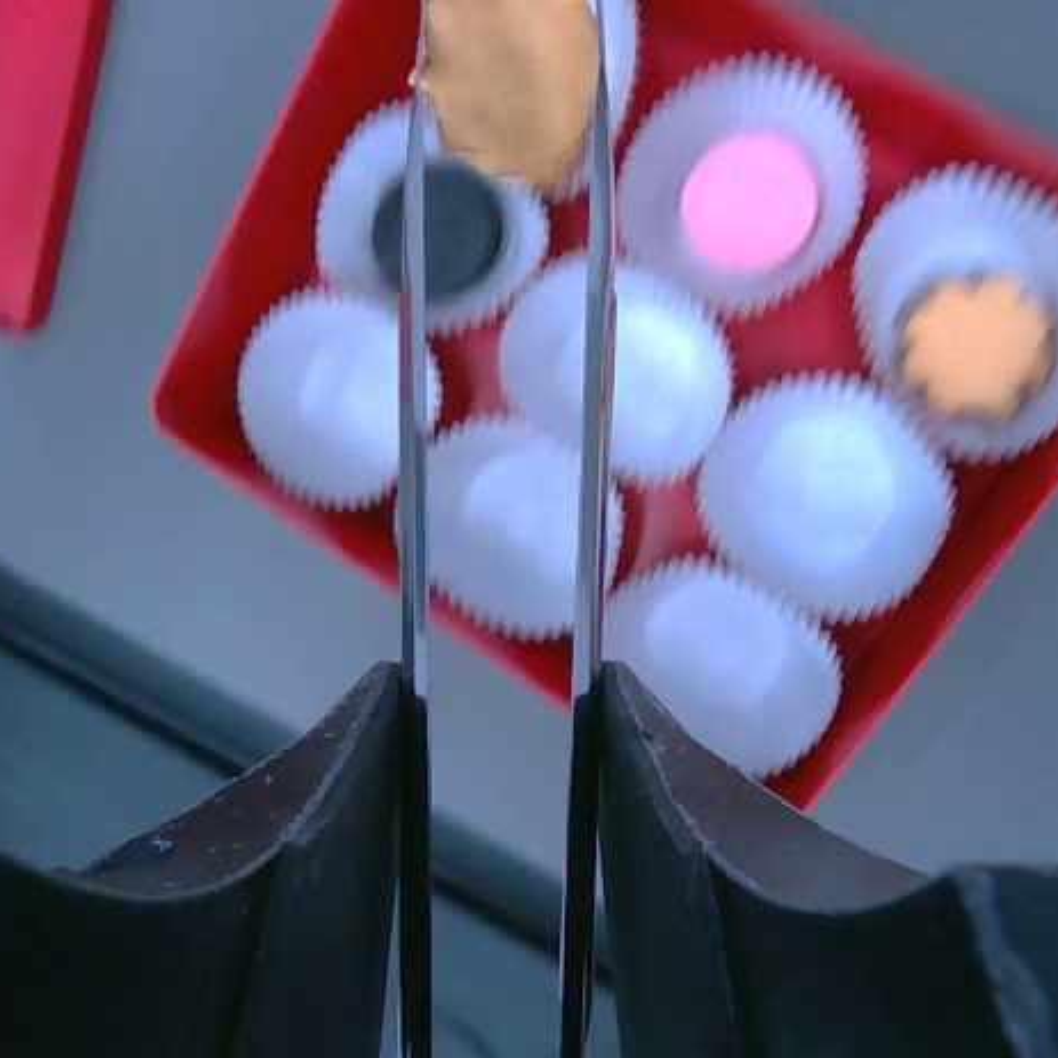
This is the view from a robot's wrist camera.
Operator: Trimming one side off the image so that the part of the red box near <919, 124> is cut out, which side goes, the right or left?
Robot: Right
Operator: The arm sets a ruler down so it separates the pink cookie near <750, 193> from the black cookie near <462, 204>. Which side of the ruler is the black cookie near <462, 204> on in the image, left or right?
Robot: Left
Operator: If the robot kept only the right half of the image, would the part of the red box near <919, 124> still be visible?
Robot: Yes
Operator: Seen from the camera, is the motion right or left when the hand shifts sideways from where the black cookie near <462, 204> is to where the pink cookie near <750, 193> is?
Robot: Right
